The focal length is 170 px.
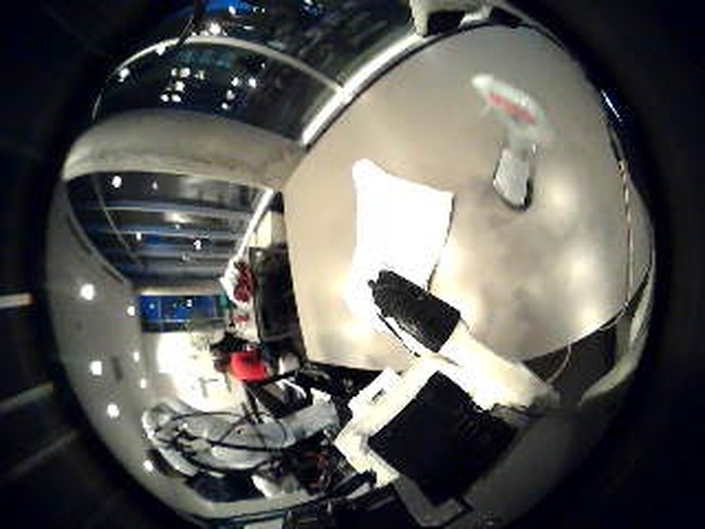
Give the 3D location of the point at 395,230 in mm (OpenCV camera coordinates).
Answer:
(107, -72, 386)

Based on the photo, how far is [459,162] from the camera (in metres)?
0.289

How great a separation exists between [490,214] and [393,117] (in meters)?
0.407

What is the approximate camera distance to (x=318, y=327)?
24.12 inches

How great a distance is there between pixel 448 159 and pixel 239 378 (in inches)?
99.93

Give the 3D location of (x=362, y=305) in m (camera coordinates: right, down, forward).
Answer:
(0.030, 0.114, 0.417)

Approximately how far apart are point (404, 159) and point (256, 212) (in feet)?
10.493

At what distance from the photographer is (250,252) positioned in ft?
4.970

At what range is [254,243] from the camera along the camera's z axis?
8.386ft

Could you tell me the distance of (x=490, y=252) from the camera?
25.4 centimetres

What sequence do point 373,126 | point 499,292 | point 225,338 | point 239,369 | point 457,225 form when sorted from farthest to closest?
point 225,338 > point 239,369 > point 373,126 > point 457,225 > point 499,292

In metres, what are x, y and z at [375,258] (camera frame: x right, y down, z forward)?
(0.062, -0.004, 0.410)

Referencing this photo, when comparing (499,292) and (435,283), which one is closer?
(499,292)

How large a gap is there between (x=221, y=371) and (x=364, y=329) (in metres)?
2.313

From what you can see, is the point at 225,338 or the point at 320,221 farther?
the point at 225,338

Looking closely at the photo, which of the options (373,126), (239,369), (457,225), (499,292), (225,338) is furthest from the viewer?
(225,338)

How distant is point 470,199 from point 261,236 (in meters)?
2.599

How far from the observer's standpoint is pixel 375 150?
45.2cm

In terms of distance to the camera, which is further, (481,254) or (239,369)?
(239,369)

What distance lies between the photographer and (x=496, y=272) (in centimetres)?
24.4

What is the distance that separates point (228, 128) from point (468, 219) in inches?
71.51

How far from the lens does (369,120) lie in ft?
1.540

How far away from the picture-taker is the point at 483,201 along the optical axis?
26.1 centimetres
